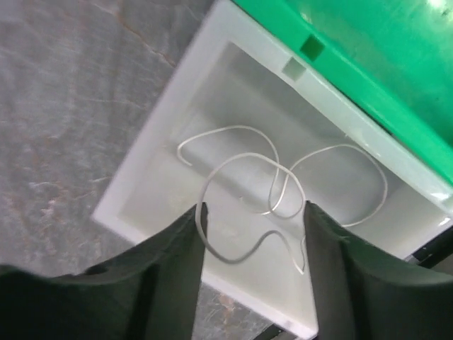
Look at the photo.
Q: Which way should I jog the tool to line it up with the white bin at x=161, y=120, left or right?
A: left
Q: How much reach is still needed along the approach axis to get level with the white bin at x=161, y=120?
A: 0.013 m
